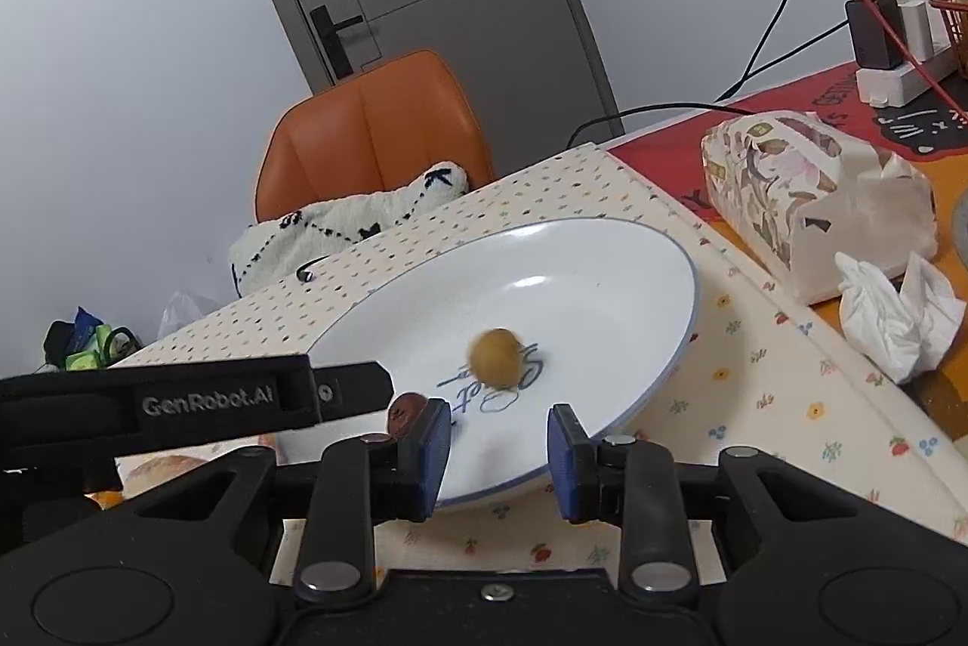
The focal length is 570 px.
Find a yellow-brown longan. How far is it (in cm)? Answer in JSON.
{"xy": [495, 354], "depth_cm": 25.5}
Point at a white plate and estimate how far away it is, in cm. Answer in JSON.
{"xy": [596, 296], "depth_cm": 28.4}
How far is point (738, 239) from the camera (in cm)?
30.8
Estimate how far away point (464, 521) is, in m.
0.204
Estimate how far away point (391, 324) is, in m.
0.322
